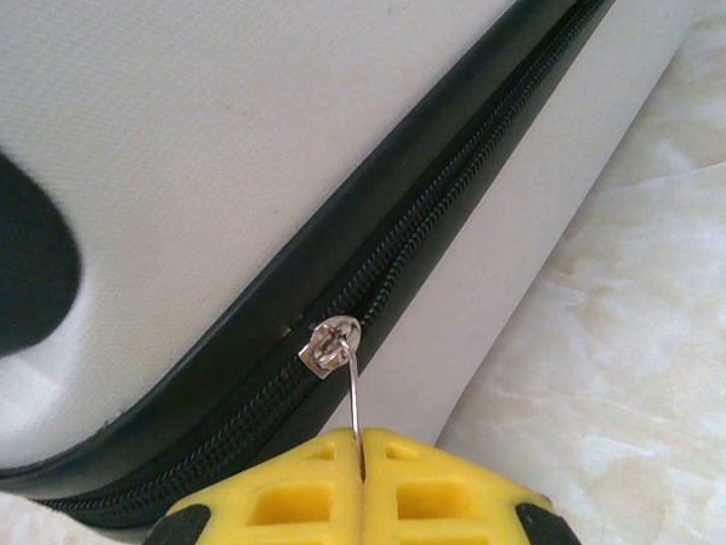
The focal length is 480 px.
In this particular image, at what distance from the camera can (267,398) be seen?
95mm

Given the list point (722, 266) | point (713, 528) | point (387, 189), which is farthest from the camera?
point (722, 266)

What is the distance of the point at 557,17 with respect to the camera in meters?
0.14

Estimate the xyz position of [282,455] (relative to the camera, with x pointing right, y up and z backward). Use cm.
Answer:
(-1.3, -3.0, -7.9)

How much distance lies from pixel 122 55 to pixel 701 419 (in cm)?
18.8

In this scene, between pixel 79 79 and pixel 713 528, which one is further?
pixel 713 528

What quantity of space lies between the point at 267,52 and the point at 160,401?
0.216ft

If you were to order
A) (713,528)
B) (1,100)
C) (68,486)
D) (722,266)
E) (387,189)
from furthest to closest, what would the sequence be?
(722,266)
(713,528)
(387,189)
(68,486)
(1,100)

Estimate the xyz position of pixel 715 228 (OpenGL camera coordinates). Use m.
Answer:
(0.142, 0.018, -0.192)

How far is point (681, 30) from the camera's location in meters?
0.24

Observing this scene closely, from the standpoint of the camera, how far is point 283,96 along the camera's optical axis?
0.295 ft

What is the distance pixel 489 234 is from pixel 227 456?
0.11m

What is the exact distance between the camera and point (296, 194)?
3.81 inches

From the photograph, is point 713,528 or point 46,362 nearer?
point 46,362

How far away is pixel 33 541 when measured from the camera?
0.27 metres

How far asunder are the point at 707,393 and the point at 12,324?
0.19 m

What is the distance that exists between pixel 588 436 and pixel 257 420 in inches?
5.05

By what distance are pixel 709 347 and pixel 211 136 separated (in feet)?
0.58

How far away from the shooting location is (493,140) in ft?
0.43

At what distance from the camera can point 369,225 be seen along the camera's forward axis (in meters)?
0.11

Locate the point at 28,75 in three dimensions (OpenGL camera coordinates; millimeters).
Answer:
(-46, 27, -64)

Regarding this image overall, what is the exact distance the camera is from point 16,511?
0.30 meters

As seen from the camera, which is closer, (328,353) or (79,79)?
(79,79)
